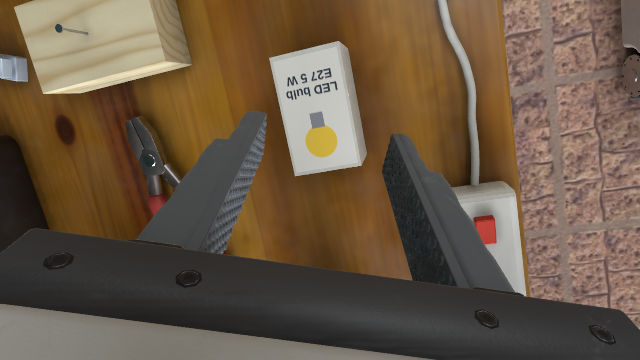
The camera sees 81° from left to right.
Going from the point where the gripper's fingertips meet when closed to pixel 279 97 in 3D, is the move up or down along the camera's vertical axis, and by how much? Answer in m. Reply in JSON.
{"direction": "up", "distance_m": 0.038}

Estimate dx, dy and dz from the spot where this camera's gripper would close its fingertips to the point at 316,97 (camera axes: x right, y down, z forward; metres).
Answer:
(-0.006, -0.037, 0.054)

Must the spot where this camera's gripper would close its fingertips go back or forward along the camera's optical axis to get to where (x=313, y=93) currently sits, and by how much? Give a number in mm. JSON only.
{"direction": "forward", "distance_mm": 54}

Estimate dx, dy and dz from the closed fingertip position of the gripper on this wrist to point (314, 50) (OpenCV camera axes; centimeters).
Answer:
(-0.7, -6.8, 4.8)

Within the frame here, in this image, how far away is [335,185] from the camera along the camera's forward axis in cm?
32.6

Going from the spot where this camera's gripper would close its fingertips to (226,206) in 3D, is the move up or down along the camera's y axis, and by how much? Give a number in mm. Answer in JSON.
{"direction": "down", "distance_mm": 29}

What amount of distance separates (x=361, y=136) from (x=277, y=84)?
0.252 feet

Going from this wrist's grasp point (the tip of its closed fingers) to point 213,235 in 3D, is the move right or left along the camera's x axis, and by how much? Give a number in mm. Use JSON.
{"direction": "left", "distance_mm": 34}

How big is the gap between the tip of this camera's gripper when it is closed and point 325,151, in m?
0.062

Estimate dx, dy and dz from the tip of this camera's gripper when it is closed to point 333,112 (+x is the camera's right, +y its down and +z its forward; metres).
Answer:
(0.006, -0.027, 0.054)

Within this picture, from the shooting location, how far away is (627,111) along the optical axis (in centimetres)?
93.6

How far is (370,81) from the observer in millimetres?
300

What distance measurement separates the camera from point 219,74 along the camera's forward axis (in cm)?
32.4

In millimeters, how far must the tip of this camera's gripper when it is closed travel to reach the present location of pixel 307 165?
69

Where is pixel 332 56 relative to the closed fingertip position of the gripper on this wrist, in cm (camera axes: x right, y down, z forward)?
(0.5, -6.3, 4.6)

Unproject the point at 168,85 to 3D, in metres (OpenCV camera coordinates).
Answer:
(-0.135, -0.084, 0.335)

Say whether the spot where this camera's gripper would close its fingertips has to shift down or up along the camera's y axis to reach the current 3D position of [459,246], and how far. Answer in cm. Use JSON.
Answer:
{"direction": "down", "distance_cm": 4.0}

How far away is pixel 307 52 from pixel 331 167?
0.081 metres

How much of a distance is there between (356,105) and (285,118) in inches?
2.38

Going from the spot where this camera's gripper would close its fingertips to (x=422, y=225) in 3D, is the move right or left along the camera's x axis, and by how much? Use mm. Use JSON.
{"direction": "right", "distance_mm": 32}
